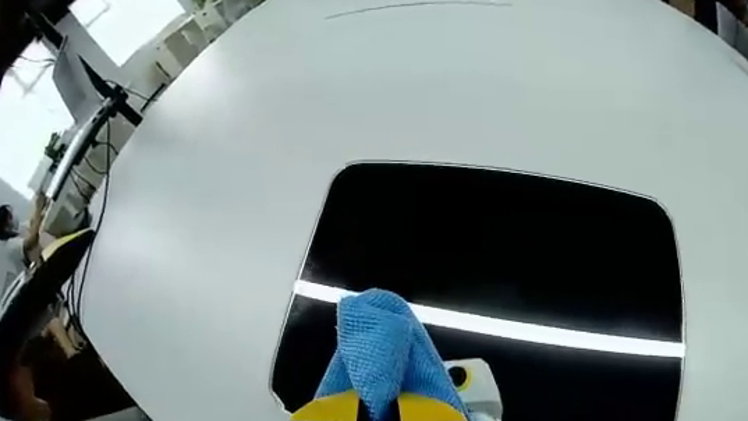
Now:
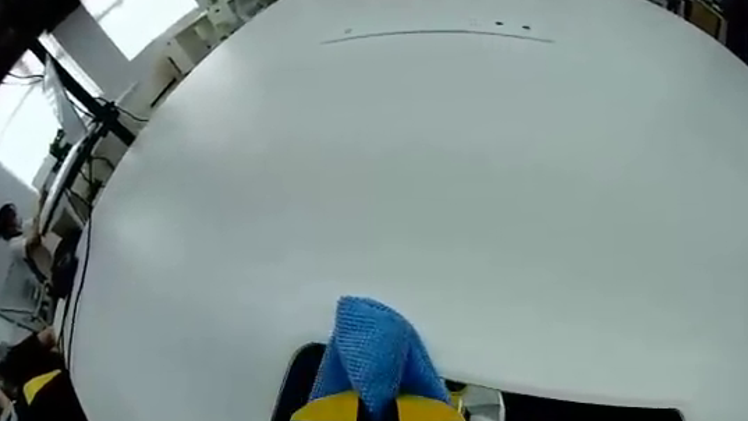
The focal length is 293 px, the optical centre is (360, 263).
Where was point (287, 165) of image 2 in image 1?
[313, 86]
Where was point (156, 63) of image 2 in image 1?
[145, 68]
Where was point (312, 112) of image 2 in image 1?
[328, 57]
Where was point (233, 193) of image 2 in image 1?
[266, 110]
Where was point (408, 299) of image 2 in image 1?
[421, 136]
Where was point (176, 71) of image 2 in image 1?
[164, 76]
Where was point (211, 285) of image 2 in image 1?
[250, 166]
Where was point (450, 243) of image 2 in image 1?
[445, 107]
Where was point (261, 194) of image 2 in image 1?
[292, 105]
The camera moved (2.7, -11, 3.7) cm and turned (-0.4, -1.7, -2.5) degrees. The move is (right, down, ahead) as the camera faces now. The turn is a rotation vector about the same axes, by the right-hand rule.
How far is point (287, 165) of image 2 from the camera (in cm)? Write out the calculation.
Same point in image 1: (313, 86)
Lens distortion: too large to triangulate
Depth ≈ 23.3 cm
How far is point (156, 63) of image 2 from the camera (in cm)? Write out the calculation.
Same point in image 1: (145, 68)
Lens distortion: too large to triangulate
Depth ≈ 292.9 cm
